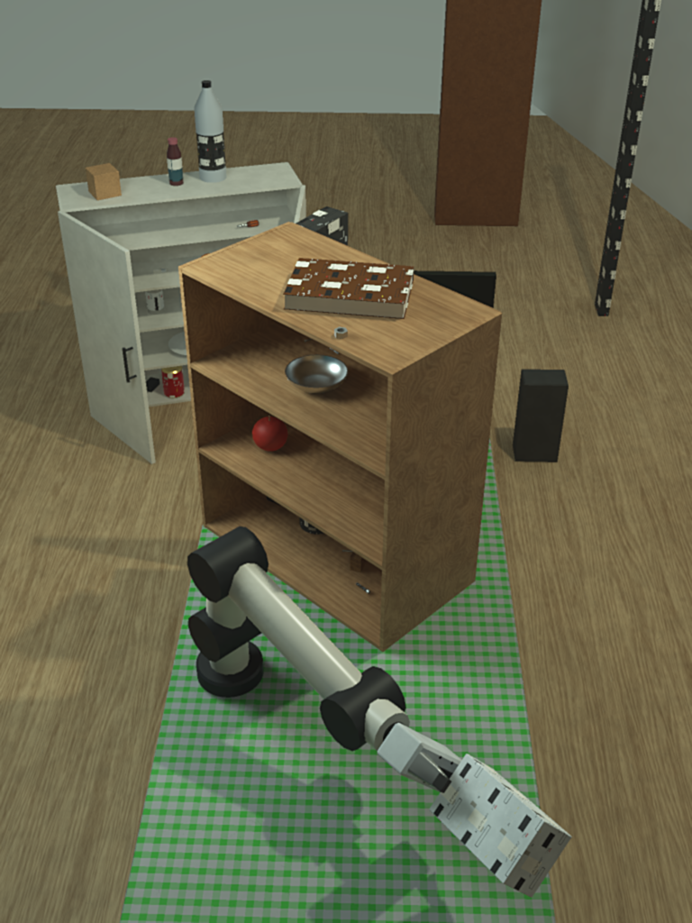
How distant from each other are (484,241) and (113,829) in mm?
3309

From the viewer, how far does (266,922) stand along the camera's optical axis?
156.9cm

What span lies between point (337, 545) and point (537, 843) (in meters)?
0.925

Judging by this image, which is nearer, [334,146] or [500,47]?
[500,47]

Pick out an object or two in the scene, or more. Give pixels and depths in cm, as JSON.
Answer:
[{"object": "bowl", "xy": [316, 373], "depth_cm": 200.6}, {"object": "book", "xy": [350, 287], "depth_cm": 180.7}]

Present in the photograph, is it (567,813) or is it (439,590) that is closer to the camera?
(439,590)

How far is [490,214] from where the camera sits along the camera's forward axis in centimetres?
506.2

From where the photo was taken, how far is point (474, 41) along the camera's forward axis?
15.106 feet

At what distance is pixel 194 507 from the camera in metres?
3.409

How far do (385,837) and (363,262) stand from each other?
944mm

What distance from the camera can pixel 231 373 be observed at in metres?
2.013

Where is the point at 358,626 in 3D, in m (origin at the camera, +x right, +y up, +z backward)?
(0.023, -0.308, -2.036)

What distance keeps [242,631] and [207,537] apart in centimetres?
43.8

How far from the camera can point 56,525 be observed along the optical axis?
333.3 centimetres

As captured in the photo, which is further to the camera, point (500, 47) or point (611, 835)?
point (500, 47)

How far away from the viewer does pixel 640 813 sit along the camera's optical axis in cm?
251.2

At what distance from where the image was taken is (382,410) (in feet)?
6.286

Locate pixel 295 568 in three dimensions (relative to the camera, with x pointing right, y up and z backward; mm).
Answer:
(-101, -212, -2166)
